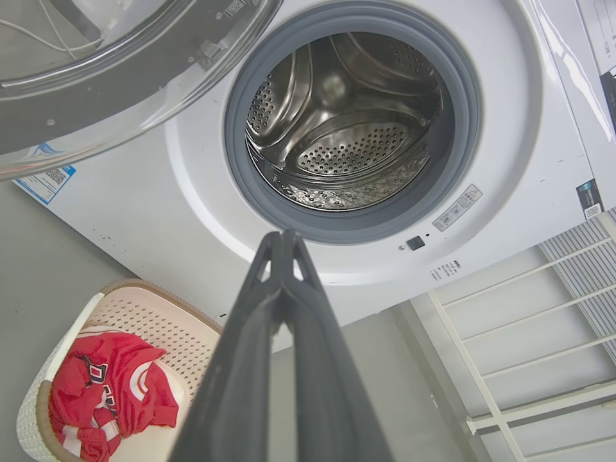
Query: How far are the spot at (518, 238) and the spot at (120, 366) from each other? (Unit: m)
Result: 0.613 m
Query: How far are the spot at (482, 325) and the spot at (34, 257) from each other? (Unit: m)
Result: 1.907 m
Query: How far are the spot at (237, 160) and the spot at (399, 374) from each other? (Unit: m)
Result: 1.314 m
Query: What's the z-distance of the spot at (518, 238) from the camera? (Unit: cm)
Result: 47.8 cm
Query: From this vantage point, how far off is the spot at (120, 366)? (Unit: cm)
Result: 43.9 cm
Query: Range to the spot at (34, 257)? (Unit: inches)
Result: 18.9 in
